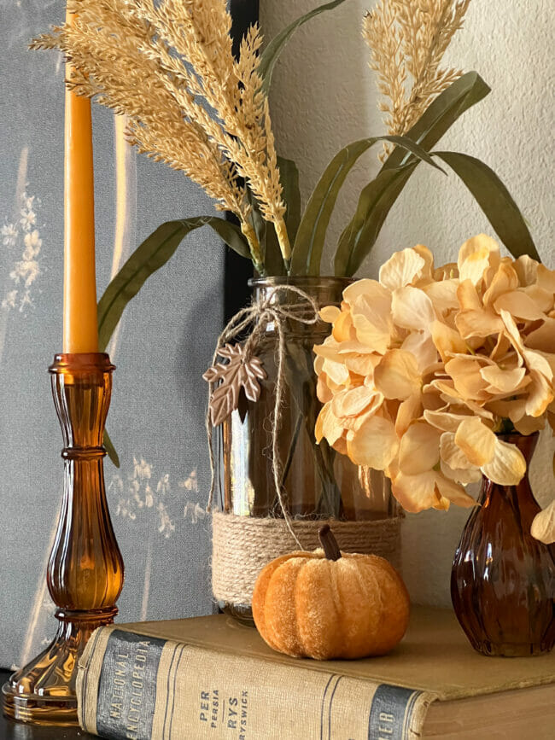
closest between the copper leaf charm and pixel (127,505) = the copper leaf charm
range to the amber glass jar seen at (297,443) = 33.9 inches
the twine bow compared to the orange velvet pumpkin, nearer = the orange velvet pumpkin
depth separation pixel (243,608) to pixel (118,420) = 6.9 inches
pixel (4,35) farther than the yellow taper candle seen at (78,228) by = 8.7 inches
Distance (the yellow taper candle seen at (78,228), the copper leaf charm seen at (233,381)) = 5.4 inches
